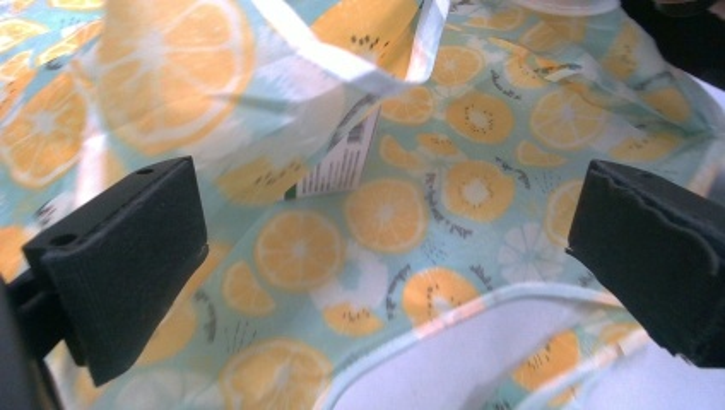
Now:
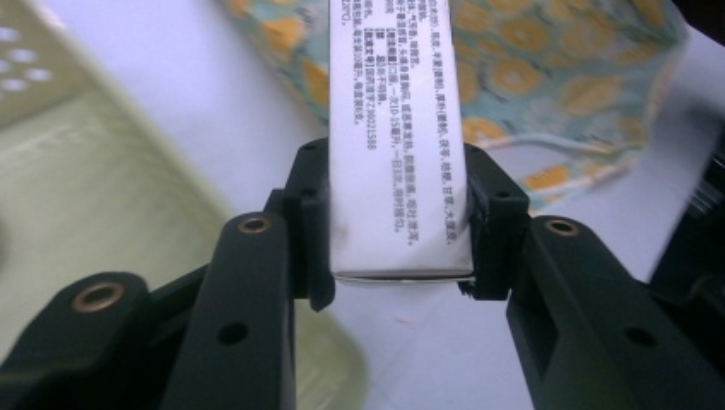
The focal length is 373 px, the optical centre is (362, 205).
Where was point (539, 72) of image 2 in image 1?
[512, 179]
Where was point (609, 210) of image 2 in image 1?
[649, 394]
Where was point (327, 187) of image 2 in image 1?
out of view
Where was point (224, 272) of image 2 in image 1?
on the gripper
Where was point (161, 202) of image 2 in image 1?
out of view
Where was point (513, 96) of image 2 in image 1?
[482, 225]
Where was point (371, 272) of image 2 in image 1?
moved
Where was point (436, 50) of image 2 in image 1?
moved
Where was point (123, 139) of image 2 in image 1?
out of view
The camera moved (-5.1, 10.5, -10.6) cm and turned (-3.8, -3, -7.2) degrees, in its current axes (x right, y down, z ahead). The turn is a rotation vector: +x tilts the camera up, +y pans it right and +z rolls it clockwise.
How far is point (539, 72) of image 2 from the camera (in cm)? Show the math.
Match in image 1: (512, 179)
Lens distortion: small
Corrected for the turn = (512, 179) rotated by (3.8, 3, 7.2) degrees = (540, 174)
Disparity in y = 174 − 72 = 102 px
Pixels from centre = 174 − 205 = -31 px
Depth = (focal length × move down − pixels from centre × move ahead) / disparity = (373 × 10.5 − (-31) × (-10.6)) / 102 = (3916.5 − 328.6) / 102 = 3587.9 / 102 = 35.2 cm
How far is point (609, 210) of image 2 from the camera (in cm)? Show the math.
Match in image 1: (649, 394)
Lens distortion: small
Corrected for the turn = (649, 394) rotated by (3.8, 3, 7.2) degrees = (646, 406)
Disparity in y = 406 − 210 = 196 px
Pixels from centre = 406 − 205 = 201 px
Depth = (focal length × move down − pixels from centre × move ahead) / disparity = (373 × 10.5 − 201 × (-10.6)) / 196 = (3916.5 − (-2130.6)) / 196 = 6047.1 / 196 = 30.9 cm
